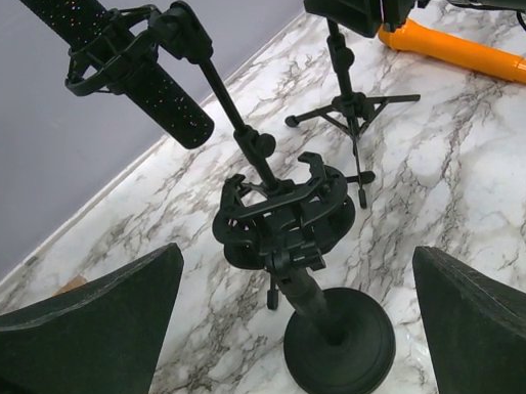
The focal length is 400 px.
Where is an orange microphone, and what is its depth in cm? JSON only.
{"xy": [412, 38], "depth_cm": 58.2}
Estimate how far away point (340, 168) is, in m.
0.521
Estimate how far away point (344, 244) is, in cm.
45.9
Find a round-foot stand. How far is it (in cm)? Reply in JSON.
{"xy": [338, 374], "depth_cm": 36.8}
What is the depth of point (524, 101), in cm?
51.1
